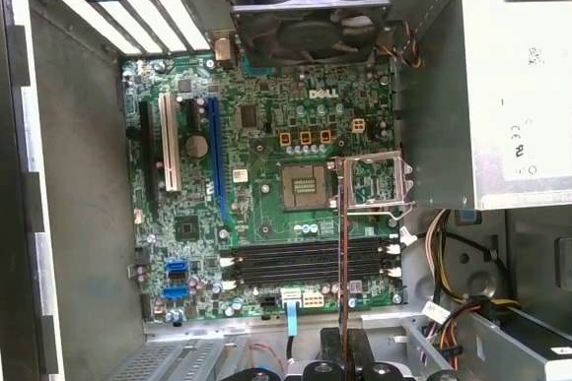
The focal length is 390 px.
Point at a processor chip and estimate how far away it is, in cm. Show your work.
Location: (306, 191)
Edge pixels: (303, 164), (305, 207)
Apparent size = √((305 - 303)² + (207 - 164)²) = 43 px
Actual size ≈ 4.0 cm
Depth = focal length × actual size / apparent size = 390 × 4.0 / 43 = 36.3 cm
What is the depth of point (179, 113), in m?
0.353
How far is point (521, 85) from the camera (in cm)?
22.0
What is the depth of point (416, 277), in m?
0.378
